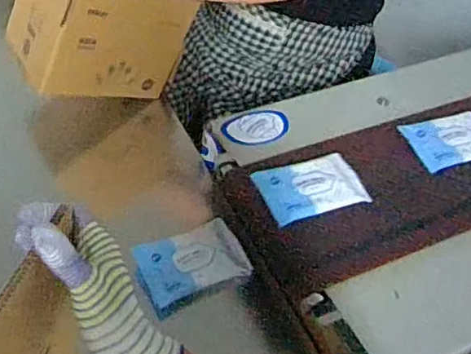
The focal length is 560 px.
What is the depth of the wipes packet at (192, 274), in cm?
74.2
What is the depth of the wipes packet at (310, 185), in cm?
74.8
